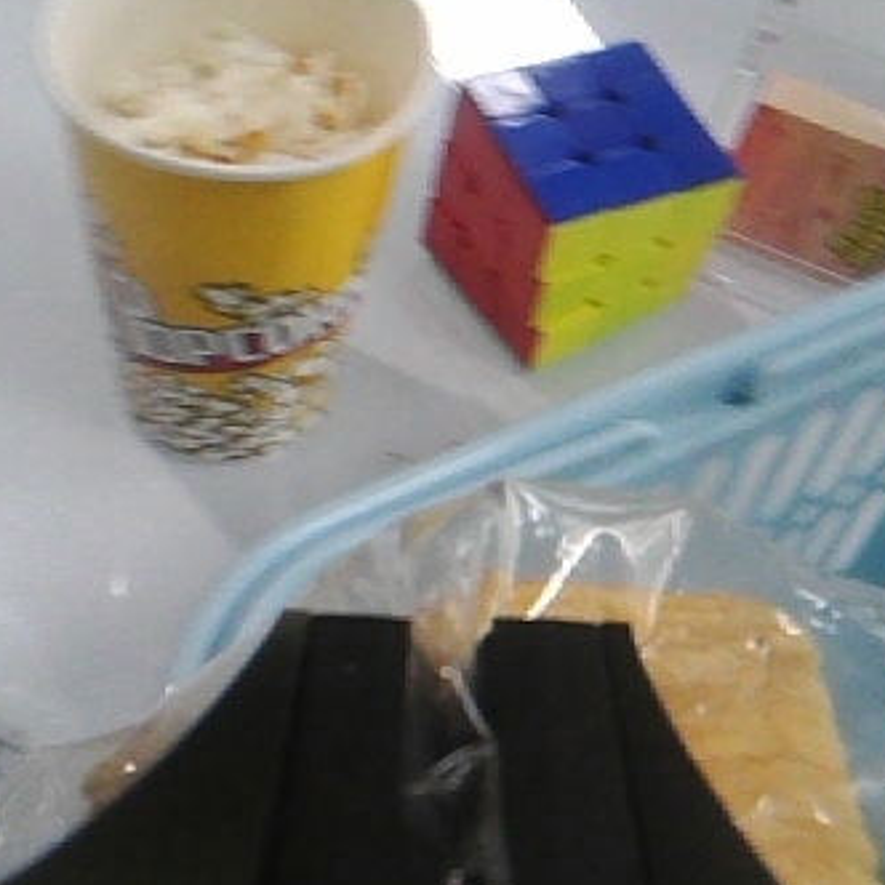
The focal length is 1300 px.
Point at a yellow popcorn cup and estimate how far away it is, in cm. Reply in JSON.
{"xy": [230, 179], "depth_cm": 36.8}
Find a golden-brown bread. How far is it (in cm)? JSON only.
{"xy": [753, 739], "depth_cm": 14.2}
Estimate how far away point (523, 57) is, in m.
0.683
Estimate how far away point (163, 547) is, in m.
0.493
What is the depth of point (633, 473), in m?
0.335
